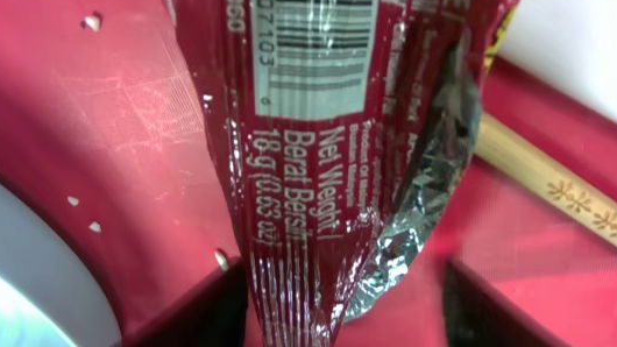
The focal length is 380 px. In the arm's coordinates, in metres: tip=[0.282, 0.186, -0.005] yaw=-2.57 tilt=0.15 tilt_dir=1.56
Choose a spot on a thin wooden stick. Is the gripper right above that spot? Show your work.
Thin wooden stick: at (504, 149)
Spot straight below the gripper: (343, 274)
Offset right in the image ~ 0.030 m
Offset up in the image ~ 0.040 m
Image right, in the arm's axes = (cos(yaw), sin(yaw)) = (cos(-2.57), sin(-2.57)) = (-0.841, -0.541)
Image up, in the arm's axes = (-sin(yaw), cos(yaw)) = (0.541, -0.841)
Move = offset right * image right + offset up * image up = 0.030 * (-0.841, -0.541) + 0.040 * (0.541, -0.841) = (-0.004, -0.050) m
New position = tip + move = (0.282, 0.186) + (-0.004, -0.050) = (0.278, 0.136) m
Distance to move = sqrt((-0.004)**2 + (-0.050)**2) = 0.050 m
Lined up (within 0.02 m)? 0.050 >= 0.02, so no
